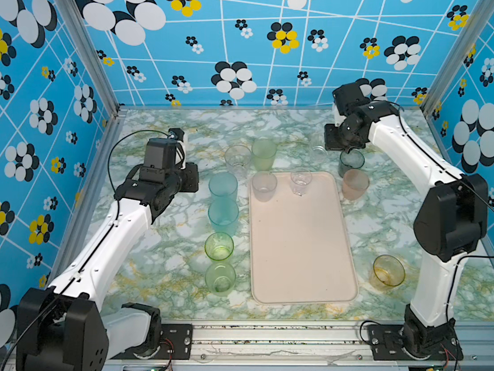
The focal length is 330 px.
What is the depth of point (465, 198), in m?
0.543
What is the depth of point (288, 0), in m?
0.959
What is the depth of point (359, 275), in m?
0.845
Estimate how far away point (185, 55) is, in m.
1.093
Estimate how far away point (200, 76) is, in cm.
117.1
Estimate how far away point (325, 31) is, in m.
1.038
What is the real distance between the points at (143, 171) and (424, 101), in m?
1.068
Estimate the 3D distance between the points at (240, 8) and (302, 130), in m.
0.459
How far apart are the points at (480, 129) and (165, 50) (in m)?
1.020
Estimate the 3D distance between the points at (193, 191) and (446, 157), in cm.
90.0
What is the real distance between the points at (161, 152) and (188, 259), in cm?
38.9
